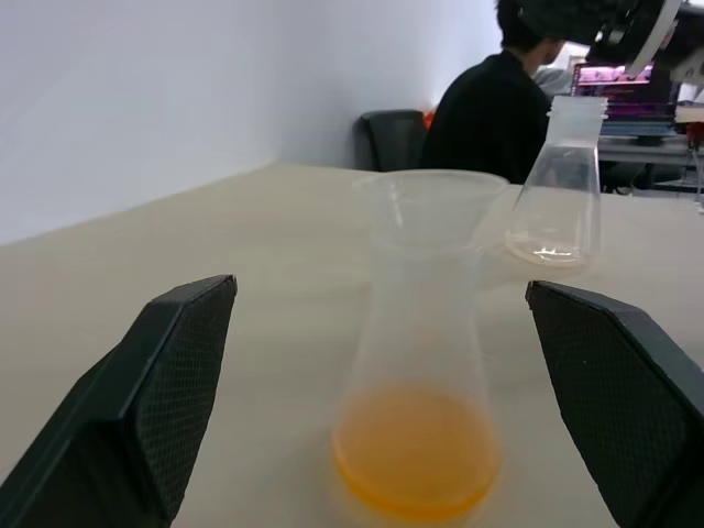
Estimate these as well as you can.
Which is at a greater distance from the camera, the spot at pixel x=546, y=250 or the spot at pixel x=583, y=402?
Answer: spot at pixel x=546, y=250
Measure the straight-line distance from the spot at pixel x=624, y=361 to the spot at pixel x=546, y=250. (Unit: millimetres) Roughly is fine. Number only.
Answer: 371
Estimate how far from the lens the spot at pixel x=617, y=437 is. (Unit: millimetres) Roughly is fine. Number only.
Answer: 69
What is the distance between the camera and the spot at pixel x=607, y=353? (Unit: millimetres) Roughly is fine. Number only.
Answer: 72
Give the depth of the spot at pixel x=624, y=361 relative to the camera. (Unit: millimetres) Roughly is fine. Number only.
Answer: 68
Say the depth of the spot at pixel x=620, y=386. (Unit: millimetres) Roughly is fine. Number only.
Answer: 69
How far does the spot at pixel x=620, y=422 lie from the point of view of this shot? (Unit: millimetres) Roughly is fine. Number only.
Answer: 68
